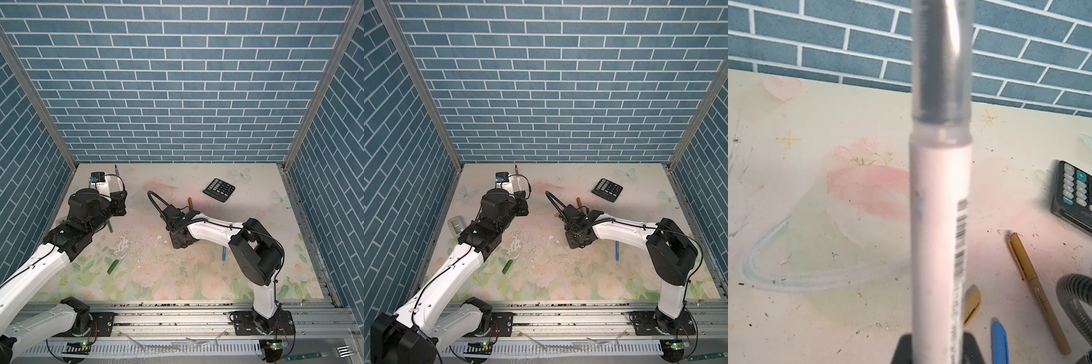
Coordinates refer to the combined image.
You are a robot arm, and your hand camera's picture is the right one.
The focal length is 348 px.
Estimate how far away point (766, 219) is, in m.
0.385
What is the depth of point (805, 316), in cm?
33.8
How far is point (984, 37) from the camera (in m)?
0.549
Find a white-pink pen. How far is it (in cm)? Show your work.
Position in the image: (940, 184)
Endpoints: (911, 133), (970, 133)
Size in the image = 970 − 911 = 59 px
Actual size ≈ 1.1 cm
Distance = focal length × actual size ÷ size in the image = 348 × 1.1 ÷ 59 = 6.5 cm
